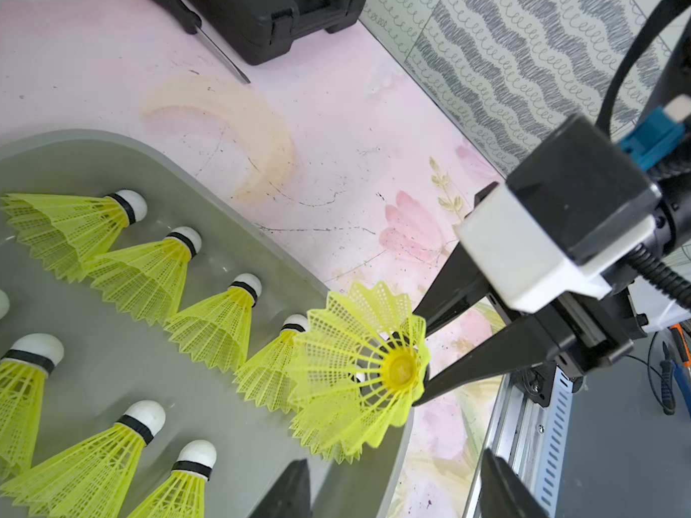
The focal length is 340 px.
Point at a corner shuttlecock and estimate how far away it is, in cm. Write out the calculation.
Location: (70, 227)
Edge pixels: (74, 195), (77, 281)
Apparent span = sqrt((77 - 74)^2 + (281 - 195)^2) = 86 px
Actual span ≈ 6.0 cm
Distance = focal length * actual span / apparent span = 340 * 6.0 / 86 = 23.7 cm
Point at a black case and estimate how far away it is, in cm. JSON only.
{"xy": [261, 22], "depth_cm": 37.0}
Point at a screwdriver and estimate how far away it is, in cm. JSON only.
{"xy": [181, 14], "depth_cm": 37.1}
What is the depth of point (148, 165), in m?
0.268
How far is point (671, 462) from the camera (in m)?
0.602
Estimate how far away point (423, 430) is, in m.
0.377
